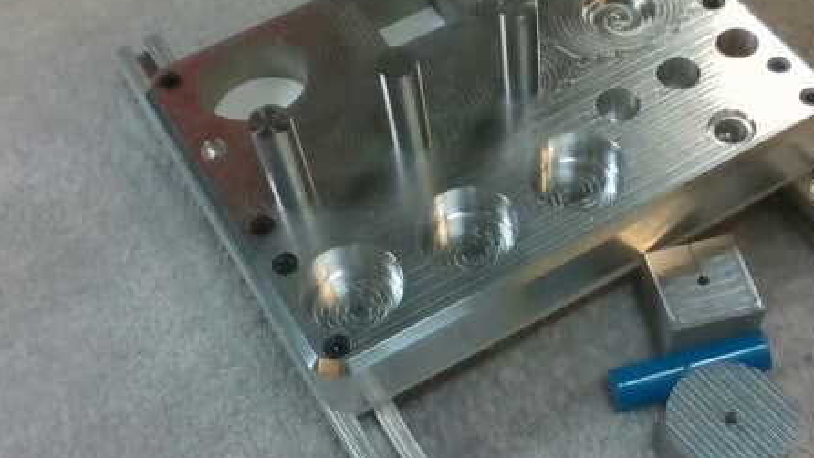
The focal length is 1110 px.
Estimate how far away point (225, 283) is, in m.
0.506
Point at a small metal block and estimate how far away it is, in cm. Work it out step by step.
Position in the image: (703, 300)
Edge pixels: (646, 305), (751, 279)
Size in the image = √((751 − 646)² + (305 − 279)²) = 108 px
Actual size ≈ 4.3 cm
Depth = focal length × actual size / size in the image = 1110 × 4.3 / 108 = 44.2 cm
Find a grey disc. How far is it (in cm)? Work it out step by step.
Position in the image: (727, 433)
Edge pixels: (665, 414), (786, 454)
Size in the image = √((786 − 665)² + (454 − 414)²) = 127 px
Actual size ≈ 4.7 cm
Depth = focal length × actual size / size in the image = 1110 × 4.7 / 127 = 41.1 cm
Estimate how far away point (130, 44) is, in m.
0.559
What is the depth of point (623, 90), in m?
0.473
